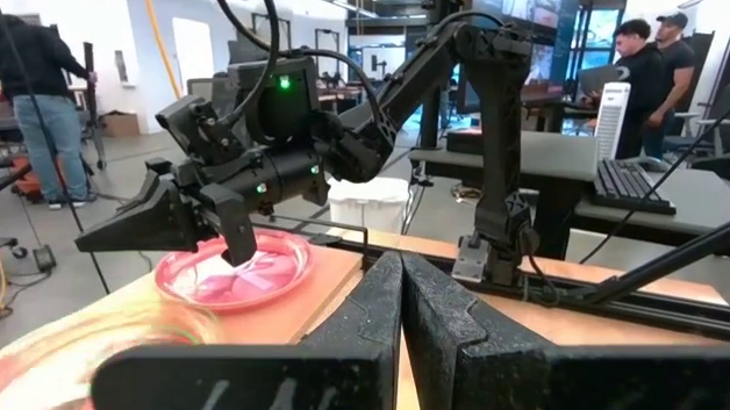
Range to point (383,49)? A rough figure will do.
about 492 centimeters

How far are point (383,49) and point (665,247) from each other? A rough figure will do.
about 467 centimeters

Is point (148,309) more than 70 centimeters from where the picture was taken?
no

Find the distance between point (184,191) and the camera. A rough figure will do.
about 30 centimeters

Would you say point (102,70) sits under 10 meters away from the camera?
yes

